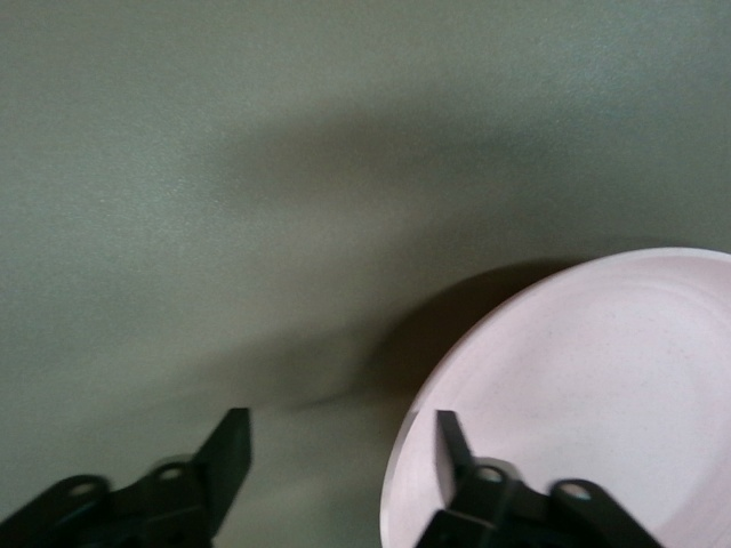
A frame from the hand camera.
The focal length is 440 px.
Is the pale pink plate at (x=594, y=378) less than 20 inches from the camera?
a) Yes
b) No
a) Yes
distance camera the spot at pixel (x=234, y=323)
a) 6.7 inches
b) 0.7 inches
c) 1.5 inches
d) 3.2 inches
a) 6.7 inches
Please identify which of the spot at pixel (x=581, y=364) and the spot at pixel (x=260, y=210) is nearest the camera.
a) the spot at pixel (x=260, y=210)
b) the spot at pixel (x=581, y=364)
a) the spot at pixel (x=260, y=210)
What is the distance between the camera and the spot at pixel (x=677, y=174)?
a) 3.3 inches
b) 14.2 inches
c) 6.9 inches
c) 6.9 inches
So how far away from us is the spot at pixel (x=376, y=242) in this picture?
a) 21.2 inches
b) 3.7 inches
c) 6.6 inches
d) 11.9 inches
c) 6.6 inches
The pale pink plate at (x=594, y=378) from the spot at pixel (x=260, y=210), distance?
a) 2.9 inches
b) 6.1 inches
b) 6.1 inches
